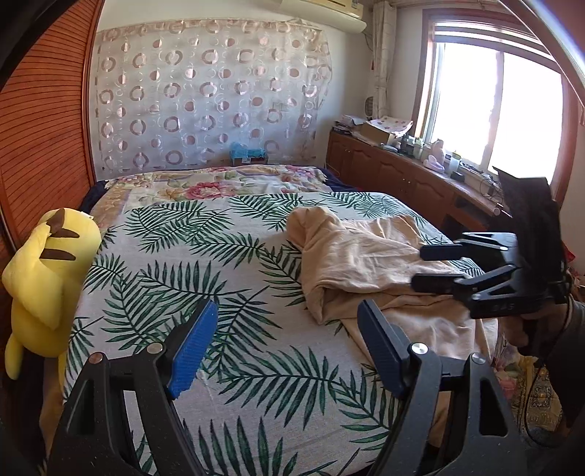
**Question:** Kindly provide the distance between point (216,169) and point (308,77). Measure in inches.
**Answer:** 52.7 inches.

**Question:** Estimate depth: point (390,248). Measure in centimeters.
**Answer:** 28.8 centimeters.

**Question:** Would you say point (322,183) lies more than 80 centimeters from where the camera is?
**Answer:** Yes.

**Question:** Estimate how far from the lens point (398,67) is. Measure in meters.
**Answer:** 1.464 meters.

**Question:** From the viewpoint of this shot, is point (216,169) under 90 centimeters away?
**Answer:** No.

